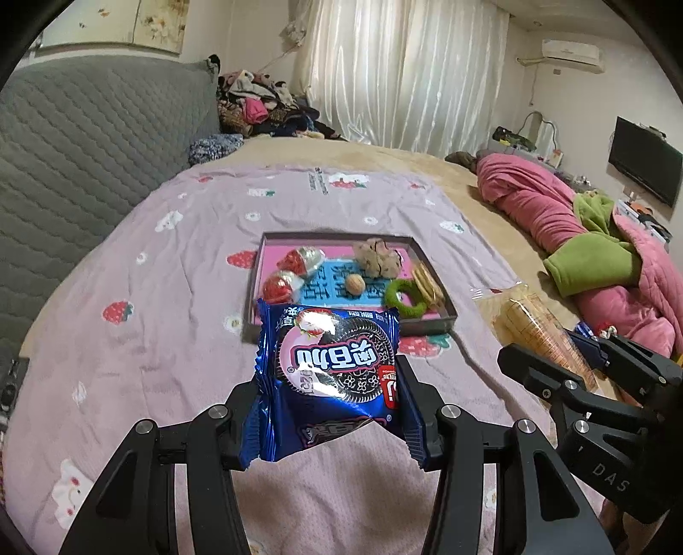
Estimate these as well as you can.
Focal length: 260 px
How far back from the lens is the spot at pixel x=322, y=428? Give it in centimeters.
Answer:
9.0 centimeters
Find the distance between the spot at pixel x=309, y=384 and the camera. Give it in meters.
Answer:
0.090 meters
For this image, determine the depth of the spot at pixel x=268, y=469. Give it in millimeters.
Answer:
212 millimeters
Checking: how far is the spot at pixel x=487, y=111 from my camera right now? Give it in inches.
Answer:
85.6 inches
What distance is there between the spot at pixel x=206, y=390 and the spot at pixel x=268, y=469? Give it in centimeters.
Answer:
11.7 centimeters
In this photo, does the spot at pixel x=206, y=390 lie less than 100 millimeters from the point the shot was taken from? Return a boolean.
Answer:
false
